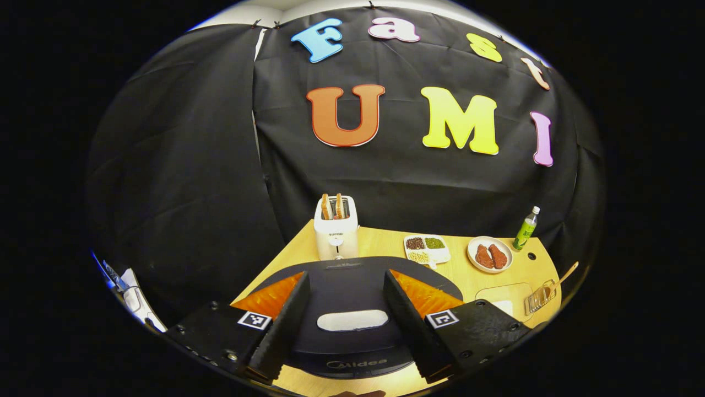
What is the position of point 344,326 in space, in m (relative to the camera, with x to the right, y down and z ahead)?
(-0.005, 0.114, 0.103)

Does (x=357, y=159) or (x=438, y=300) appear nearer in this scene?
(x=438, y=300)

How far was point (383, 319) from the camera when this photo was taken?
10.8cm

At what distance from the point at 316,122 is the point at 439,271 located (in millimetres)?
774

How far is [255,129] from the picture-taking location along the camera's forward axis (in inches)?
27.10

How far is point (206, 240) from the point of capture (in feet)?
1.827

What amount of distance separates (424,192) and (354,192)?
0.304m

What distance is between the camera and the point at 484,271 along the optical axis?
391 millimetres

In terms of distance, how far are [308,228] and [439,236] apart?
52.2cm

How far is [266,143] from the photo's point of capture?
0.724 metres

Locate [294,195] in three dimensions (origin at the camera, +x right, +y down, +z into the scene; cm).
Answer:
(-28.0, -2.5, 83.6)

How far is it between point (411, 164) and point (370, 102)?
33.1cm

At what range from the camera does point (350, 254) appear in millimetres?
486

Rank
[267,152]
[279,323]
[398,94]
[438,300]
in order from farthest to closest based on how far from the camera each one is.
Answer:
[267,152], [398,94], [438,300], [279,323]

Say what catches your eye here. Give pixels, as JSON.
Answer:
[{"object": "cooker", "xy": [352, 309]}]

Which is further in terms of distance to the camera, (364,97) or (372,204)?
(372,204)

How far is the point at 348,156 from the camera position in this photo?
0.701 metres

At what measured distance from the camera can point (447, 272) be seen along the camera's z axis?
16.96 inches
